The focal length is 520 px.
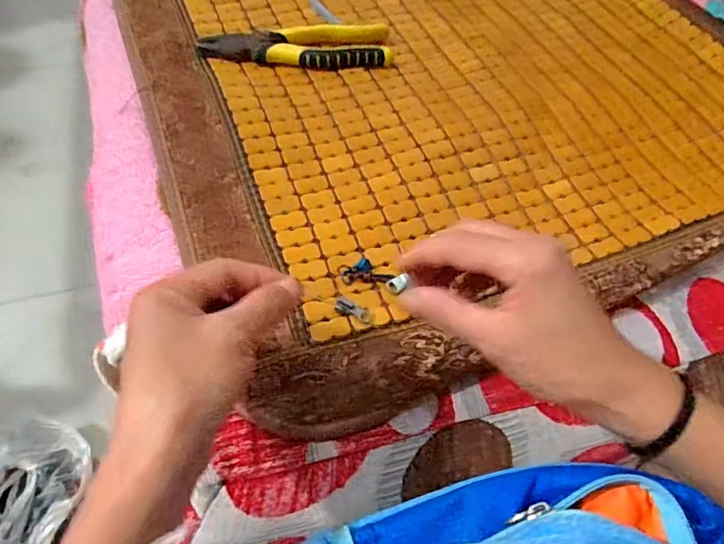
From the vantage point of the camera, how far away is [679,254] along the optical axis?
418 millimetres

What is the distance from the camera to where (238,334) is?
0.773ft

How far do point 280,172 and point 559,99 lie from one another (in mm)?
289

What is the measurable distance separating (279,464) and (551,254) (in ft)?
0.665

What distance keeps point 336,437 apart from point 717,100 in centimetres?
51.1

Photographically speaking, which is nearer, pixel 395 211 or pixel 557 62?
pixel 395 211

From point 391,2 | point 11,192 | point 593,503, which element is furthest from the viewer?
point 11,192

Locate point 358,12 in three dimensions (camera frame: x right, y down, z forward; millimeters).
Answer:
(-4, -288, 583)

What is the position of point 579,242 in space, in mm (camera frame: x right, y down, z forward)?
(176, -24, 423)

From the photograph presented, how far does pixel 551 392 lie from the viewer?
0.790ft

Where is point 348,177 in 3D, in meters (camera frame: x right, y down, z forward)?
(-0.012, -0.080, 0.444)

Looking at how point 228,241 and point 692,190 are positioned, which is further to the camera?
point 692,190

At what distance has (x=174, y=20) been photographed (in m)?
0.547

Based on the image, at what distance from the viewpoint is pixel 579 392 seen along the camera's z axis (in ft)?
0.774

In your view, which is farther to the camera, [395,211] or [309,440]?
[395,211]

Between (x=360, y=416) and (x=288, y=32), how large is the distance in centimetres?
40.5

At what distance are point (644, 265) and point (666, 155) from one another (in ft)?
0.487

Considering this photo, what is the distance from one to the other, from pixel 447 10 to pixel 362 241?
351 mm

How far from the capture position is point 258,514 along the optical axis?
1.020 feet

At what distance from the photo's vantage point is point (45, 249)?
0.874 m

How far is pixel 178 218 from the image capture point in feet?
1.337

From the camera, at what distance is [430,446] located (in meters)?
0.343

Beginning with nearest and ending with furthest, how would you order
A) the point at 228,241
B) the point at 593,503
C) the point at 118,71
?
the point at 593,503 < the point at 228,241 < the point at 118,71
